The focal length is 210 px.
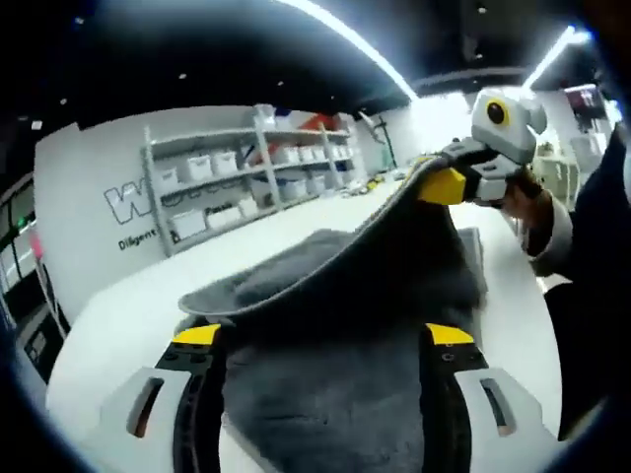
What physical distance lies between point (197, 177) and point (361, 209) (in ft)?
6.189

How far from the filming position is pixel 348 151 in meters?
4.485

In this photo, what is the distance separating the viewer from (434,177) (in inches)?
5.58

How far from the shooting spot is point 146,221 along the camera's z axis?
6.142 ft

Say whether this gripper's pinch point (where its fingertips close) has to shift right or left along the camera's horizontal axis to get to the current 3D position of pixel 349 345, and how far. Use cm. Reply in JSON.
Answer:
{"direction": "right", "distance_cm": 2.7}

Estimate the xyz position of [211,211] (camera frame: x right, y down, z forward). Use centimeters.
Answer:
(-148.8, -34.0, 261.0)

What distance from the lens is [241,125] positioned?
2.861 meters

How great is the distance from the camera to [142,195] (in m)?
1.818

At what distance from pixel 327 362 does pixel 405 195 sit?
0.464ft

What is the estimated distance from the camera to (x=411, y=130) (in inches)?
202.47

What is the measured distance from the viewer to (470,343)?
71 mm

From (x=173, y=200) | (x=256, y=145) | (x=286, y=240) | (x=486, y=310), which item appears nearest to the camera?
(x=486, y=310)

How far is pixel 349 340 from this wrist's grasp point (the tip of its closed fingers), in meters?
0.058

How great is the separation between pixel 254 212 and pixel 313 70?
250.6 centimetres

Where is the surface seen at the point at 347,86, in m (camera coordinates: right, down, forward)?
(0.584, -3.094, 3.493)

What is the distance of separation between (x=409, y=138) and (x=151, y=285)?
254.64 inches

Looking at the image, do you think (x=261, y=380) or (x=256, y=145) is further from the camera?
(x=256, y=145)

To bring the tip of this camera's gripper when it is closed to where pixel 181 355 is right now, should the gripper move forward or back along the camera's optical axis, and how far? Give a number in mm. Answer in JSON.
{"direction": "back", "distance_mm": 55}

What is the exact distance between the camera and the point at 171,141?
1641mm

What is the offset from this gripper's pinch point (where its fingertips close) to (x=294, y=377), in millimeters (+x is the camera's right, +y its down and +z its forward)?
(-16, 55, 5)

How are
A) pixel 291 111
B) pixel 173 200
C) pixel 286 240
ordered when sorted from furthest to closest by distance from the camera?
pixel 291 111 > pixel 173 200 > pixel 286 240

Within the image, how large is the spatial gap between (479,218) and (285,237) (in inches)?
19.75

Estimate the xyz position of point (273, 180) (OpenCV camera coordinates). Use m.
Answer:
(-0.603, -0.729, 2.657)

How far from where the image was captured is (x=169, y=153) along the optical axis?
6.357 feet

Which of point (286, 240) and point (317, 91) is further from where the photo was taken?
point (317, 91)

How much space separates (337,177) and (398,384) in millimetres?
4075
